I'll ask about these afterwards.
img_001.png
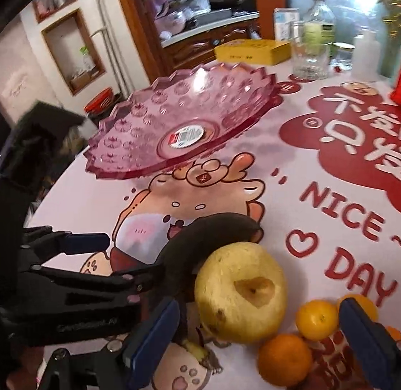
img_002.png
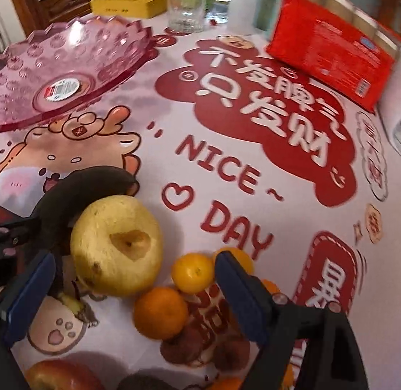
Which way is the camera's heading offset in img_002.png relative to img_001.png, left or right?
Right.
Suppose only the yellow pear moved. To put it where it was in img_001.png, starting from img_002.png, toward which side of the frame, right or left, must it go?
Right.
